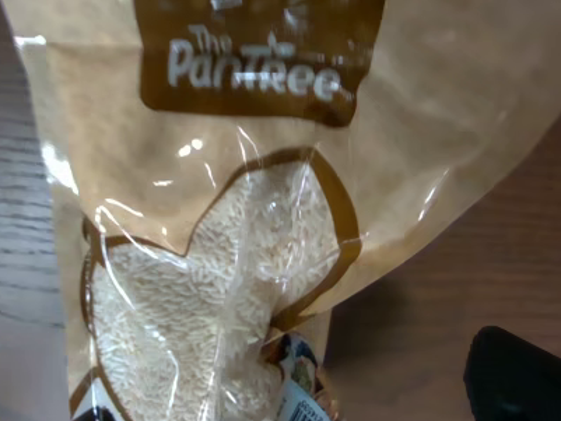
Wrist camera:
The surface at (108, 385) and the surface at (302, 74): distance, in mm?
142 mm
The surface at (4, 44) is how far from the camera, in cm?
13.9 cm
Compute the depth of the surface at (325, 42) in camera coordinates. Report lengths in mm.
127 mm
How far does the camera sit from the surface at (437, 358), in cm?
20.1 cm
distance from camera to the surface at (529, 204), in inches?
7.0 in
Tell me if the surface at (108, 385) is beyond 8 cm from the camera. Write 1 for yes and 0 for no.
1
